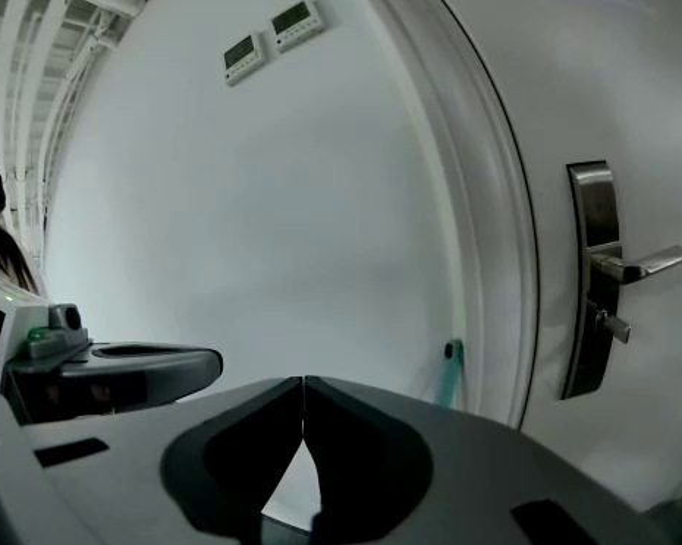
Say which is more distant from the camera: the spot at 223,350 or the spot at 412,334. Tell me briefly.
The more distant is the spot at 223,350.
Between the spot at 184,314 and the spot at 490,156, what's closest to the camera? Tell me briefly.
That's the spot at 490,156.
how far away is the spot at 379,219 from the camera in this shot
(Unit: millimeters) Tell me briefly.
284 mm or so.
